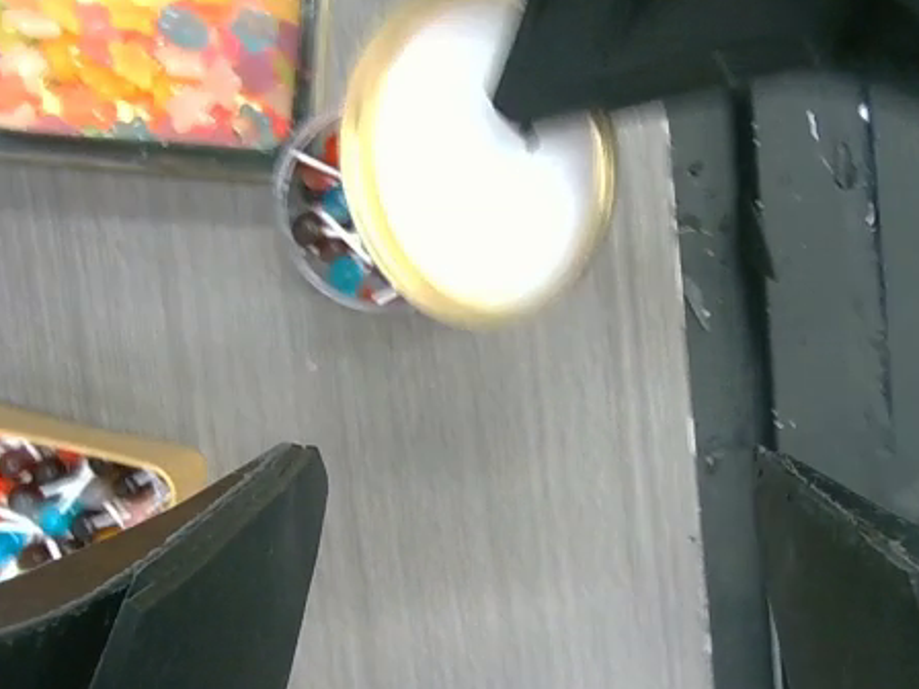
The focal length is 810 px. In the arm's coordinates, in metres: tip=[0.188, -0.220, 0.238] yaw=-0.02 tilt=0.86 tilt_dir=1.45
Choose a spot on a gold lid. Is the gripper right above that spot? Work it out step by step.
Gold lid: at (481, 220)
Going straight down, the gripper lands at: (485, 394)
Gap right in the image ≈ -0.008 m
Gap up in the image ≈ 0.054 m
Image right, in the arm's axes = (cos(yaw), sin(yaw)) = (cos(-0.02), sin(-0.02)) = (1.000, -0.020)
Image up, in the arm's axes = (-sin(yaw), cos(yaw)) = (0.020, 1.000)
Move = gap right · image right + gap up · image up = -0.008 · (1.000, -0.020) + 0.054 · (0.020, 1.000) = (-0.007, 0.054) m
Target = tip + move = (0.188, -0.220) + (-0.007, 0.054) = (0.181, -0.166) m
Length of the move = √((-0.007)² + 0.054²) = 0.054 m
Lined up (within 0.02 m)? 0.054 ≥ 0.02, so no
